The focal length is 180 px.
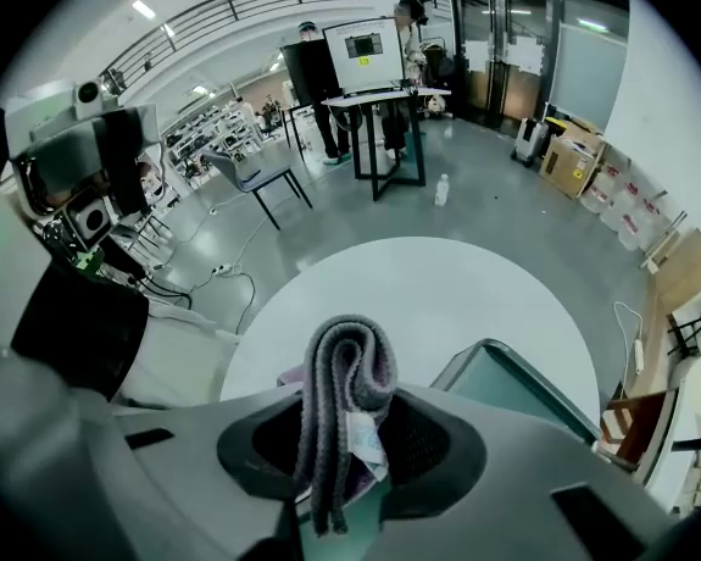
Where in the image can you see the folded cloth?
[346,373]

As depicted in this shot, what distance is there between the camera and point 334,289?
0.845 ft

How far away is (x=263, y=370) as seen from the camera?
21.2 centimetres

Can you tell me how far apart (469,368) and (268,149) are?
4.584 m

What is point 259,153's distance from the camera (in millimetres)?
3320

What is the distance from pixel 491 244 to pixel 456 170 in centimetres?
101.9

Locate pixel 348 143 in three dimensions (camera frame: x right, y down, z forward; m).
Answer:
(-0.033, -1.637, 1.923)

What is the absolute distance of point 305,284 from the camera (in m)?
0.271

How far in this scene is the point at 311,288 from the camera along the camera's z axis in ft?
0.871

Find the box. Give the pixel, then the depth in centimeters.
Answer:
(513,387), 9.2 centimeters

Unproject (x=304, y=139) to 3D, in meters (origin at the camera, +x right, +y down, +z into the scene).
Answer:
(-0.837, -2.555, 2.850)

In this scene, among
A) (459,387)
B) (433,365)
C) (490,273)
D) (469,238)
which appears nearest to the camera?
(459,387)

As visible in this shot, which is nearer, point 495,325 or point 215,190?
point 495,325

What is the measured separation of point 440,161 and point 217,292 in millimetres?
2436

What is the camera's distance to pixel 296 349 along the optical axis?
221 mm

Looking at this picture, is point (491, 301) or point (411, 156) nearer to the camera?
point (491, 301)

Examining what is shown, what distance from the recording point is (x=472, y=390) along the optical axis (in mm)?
101

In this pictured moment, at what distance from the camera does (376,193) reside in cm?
135.6

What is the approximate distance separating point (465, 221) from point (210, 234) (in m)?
2.485
